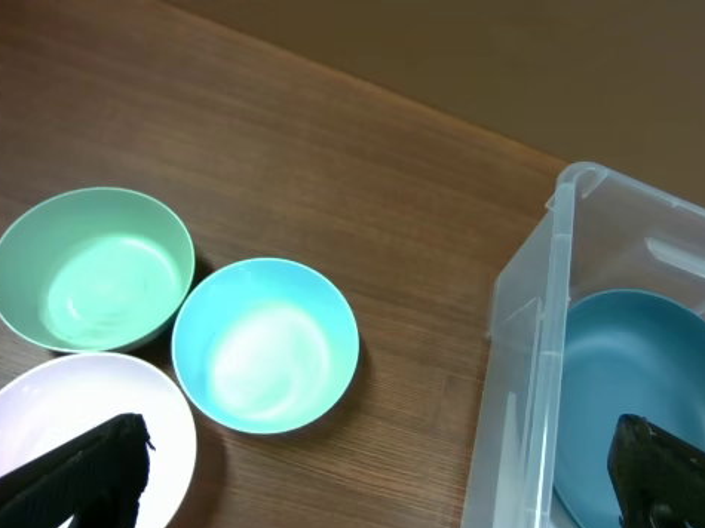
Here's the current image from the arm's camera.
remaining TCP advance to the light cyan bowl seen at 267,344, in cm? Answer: 22.8
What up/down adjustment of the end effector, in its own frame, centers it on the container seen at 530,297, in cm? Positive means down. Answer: 8.8
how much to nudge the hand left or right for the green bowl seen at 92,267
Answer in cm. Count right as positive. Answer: -21.6
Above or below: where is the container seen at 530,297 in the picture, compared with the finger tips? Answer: Above
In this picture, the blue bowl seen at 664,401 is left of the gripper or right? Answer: right
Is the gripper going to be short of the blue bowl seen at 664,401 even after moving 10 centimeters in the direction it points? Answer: Yep
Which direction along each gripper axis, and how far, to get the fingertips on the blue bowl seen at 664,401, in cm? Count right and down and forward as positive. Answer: (23.1, 19.9, 23.5)
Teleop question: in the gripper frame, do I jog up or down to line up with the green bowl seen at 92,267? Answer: down
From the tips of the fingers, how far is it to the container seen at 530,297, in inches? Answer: 9.9
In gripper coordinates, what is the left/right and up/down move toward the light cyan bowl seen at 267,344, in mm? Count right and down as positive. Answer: (-86, 138)
